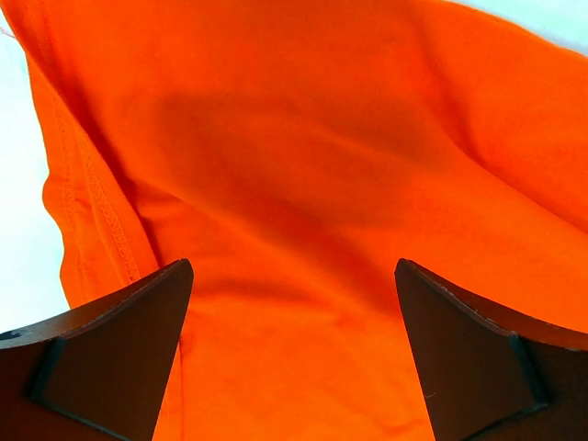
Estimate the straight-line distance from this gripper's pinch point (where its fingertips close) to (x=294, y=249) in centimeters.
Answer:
4.3

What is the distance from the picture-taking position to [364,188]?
176mm

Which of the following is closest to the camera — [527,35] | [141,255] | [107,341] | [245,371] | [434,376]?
[107,341]

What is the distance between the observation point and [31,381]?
61 mm

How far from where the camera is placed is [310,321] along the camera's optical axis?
0.205 meters

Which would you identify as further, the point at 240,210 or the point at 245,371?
the point at 245,371

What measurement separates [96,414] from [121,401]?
0.012 metres

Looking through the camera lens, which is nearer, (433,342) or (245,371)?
(433,342)

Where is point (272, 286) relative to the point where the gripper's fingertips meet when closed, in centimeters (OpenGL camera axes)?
(-1.2, -1.6, -5.3)

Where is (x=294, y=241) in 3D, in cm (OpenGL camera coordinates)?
(-0.1, -0.8, -19.0)

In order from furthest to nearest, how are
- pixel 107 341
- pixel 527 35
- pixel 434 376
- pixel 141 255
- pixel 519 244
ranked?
pixel 141 255, pixel 519 244, pixel 527 35, pixel 434 376, pixel 107 341

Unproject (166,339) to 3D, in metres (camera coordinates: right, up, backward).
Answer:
(-0.044, -0.038, -0.122)

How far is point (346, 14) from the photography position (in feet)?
0.503

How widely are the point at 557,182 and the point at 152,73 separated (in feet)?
0.636

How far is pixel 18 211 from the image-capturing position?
8.70 inches

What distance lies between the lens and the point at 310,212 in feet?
0.605

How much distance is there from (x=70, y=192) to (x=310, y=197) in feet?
0.457

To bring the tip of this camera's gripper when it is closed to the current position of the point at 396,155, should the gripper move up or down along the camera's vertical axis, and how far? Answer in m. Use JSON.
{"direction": "up", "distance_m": 0.050}

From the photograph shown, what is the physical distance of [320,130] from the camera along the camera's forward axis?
0.170 m

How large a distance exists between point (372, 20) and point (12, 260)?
0.850ft

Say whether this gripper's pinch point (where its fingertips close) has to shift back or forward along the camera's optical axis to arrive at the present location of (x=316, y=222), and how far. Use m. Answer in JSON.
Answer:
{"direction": "forward", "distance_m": 0.036}

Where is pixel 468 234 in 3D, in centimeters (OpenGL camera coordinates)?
(8.3, -0.4, -17.4)

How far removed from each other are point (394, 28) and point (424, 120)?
4.1 centimetres

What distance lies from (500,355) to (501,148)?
0.113 metres

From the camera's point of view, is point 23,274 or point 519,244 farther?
point 23,274

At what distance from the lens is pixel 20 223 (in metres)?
0.224

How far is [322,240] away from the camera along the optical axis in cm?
18.8
